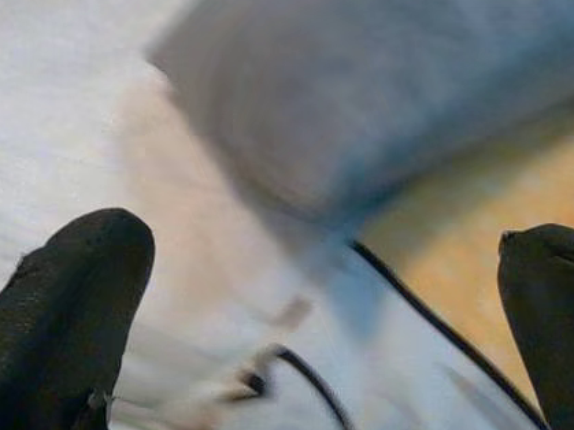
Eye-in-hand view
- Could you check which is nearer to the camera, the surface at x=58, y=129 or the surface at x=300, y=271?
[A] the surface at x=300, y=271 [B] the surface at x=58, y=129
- [A] the surface at x=300, y=271
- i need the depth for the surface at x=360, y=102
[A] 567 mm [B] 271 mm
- [B] 271 mm
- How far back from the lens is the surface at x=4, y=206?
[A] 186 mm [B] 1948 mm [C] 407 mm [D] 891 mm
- [C] 407 mm
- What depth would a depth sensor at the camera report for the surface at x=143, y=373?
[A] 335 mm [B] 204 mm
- [A] 335 mm
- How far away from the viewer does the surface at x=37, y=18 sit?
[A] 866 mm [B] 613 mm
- [B] 613 mm
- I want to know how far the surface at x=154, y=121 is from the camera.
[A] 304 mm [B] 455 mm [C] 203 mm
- [B] 455 mm
